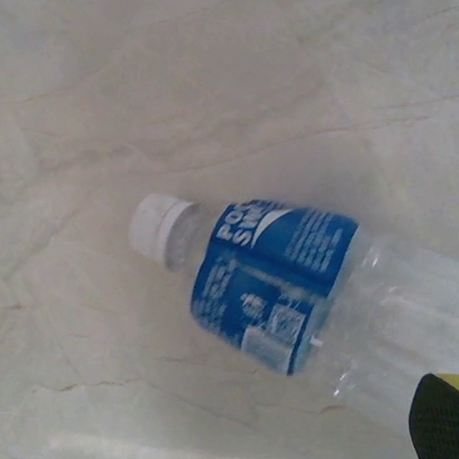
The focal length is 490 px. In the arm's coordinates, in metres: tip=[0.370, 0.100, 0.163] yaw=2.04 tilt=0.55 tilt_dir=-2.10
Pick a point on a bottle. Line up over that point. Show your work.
Bottle: at (281, 272)
Spot straight below the gripper: (245, 312)
Error right in the picture: about 0.013 m
Error up in the picture: about 0.015 m
Picture right, in the arm's axes = (cos(yaw), sin(yaw)) = (cos(2.04), sin(2.04)) = (-0.452, 0.892)
Picture up, in the arm's axes = (-sin(yaw), cos(yaw)) = (-0.892, -0.452)
Move = error right * picture right + error up * picture up = 0.013 * (-0.452, 0.892) + 0.015 * (-0.892, -0.452) = (-0.019, 0.005) m
Target = tip + move = (0.370, 0.100) + (-0.019, 0.005) = (0.351, 0.105) m
Length of the move = sqrt((-0.019)^2 + 0.005^2) = 0.01965 m
Already lined up (within 0.02 m)? 0.01965 < 0.02, so yes
